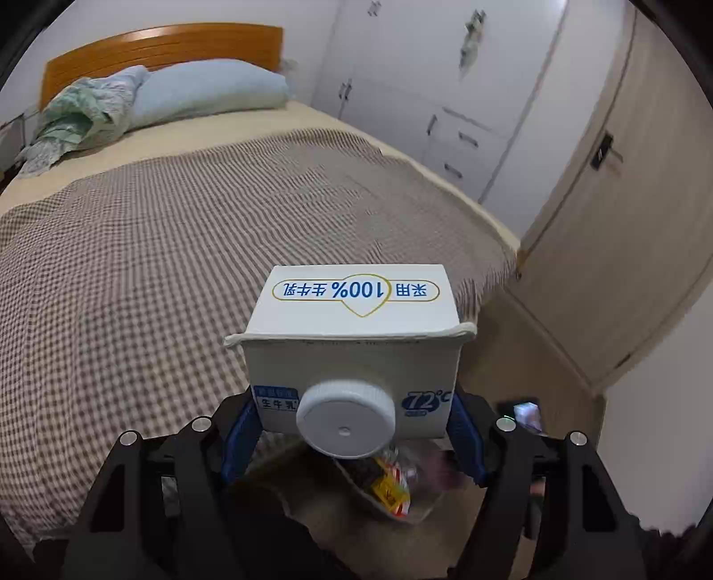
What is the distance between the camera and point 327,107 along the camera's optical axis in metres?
1.794

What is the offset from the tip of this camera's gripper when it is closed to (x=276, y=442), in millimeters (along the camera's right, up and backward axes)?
(-81, -115, -125)

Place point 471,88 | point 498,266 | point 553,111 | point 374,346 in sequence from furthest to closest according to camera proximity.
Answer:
1. point 471,88
2. point 553,111
3. point 498,266
4. point 374,346

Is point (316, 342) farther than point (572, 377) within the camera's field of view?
No

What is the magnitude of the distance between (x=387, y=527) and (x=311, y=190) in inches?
34.64

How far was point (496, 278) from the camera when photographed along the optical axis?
22.16 inches

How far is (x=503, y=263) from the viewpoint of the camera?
601 mm

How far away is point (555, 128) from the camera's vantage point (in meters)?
0.804

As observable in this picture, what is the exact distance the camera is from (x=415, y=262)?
1.583 feet

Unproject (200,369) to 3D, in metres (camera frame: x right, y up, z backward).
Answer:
(-0.157, -0.071, -0.244)

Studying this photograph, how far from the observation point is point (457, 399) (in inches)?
3.59

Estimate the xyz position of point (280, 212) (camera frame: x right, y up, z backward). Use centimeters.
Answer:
(-13.9, 16.9, -49.5)

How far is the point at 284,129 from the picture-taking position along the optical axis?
91.0cm

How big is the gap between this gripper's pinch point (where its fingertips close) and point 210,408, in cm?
18.0

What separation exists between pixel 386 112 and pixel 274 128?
0.911 m

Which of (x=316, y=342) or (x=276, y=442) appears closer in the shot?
(x=316, y=342)

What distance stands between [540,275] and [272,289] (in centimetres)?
142.2

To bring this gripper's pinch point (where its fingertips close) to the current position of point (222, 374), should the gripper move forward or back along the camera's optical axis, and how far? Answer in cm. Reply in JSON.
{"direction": "forward", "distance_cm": 12.1}

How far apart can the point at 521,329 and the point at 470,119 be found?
1.107 metres

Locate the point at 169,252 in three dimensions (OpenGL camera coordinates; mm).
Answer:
(-275, 72, -339)

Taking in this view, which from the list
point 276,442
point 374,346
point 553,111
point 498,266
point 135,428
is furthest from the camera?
point 553,111

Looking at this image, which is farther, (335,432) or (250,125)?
(250,125)

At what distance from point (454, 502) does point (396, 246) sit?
29.53 inches

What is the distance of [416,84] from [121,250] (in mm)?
1654

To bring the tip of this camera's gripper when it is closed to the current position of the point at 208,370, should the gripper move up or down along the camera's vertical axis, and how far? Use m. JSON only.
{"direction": "down", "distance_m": 0.037}

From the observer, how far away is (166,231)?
369 mm

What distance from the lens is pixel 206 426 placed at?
2.92 inches
